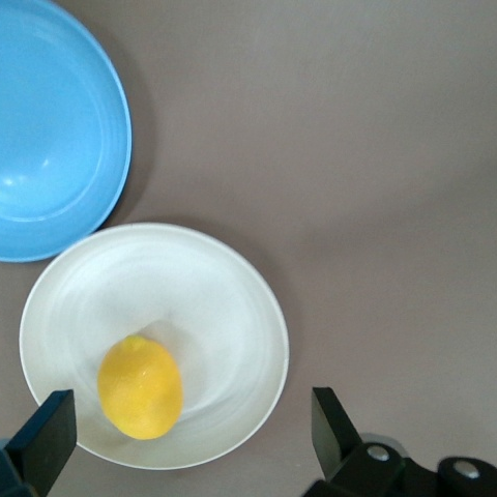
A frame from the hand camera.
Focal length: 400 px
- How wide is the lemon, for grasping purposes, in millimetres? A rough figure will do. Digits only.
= 64
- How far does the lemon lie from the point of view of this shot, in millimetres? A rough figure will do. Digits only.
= 298
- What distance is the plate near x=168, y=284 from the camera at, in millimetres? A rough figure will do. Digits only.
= 337
